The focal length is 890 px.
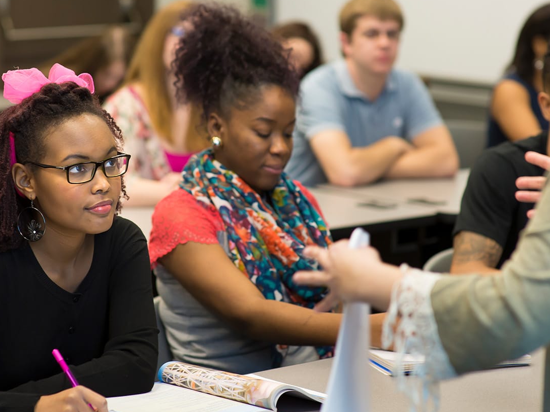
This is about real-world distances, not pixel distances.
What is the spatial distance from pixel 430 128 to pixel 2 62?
4056 millimetres

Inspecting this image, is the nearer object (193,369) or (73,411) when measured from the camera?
(73,411)

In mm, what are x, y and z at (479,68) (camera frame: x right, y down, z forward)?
(1278, -864, 5646)

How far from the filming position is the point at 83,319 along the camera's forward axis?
163cm

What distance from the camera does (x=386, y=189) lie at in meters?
3.53

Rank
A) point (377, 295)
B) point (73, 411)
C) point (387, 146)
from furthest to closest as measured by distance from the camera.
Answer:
point (387, 146) > point (73, 411) > point (377, 295)

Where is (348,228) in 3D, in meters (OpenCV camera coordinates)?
(0.23, 0.07, 2.81)

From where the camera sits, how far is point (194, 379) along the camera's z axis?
1.60 m

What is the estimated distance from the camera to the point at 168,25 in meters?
3.29

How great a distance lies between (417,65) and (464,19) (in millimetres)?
501

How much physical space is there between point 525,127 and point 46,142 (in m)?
2.67

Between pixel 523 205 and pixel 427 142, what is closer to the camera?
pixel 523 205

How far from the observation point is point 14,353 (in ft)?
5.08

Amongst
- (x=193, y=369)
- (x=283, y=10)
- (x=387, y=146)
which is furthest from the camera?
(x=283, y=10)

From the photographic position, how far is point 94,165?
1.60m

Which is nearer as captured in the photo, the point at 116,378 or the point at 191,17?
the point at 116,378

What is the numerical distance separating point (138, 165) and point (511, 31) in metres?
3.02

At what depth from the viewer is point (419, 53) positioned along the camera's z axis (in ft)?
19.8

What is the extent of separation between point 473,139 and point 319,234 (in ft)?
8.06

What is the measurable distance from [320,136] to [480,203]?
1.34 m

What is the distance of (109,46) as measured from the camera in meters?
5.03

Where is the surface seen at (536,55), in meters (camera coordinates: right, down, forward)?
(1.14, -0.66, 3.94)

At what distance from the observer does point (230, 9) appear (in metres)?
2.25
